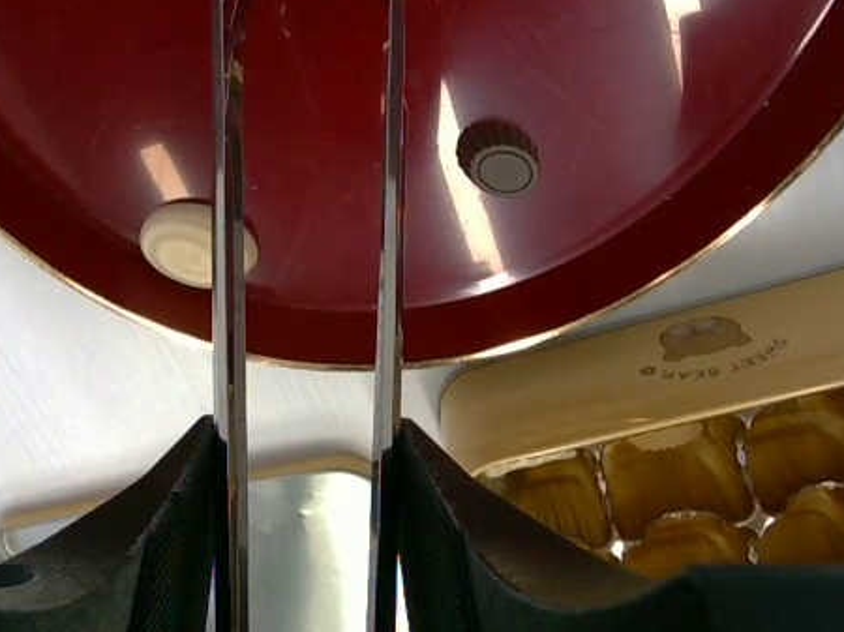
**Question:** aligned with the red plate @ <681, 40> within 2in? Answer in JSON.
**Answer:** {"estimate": false}

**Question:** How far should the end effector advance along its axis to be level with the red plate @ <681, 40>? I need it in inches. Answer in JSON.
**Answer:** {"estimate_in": 4.6}

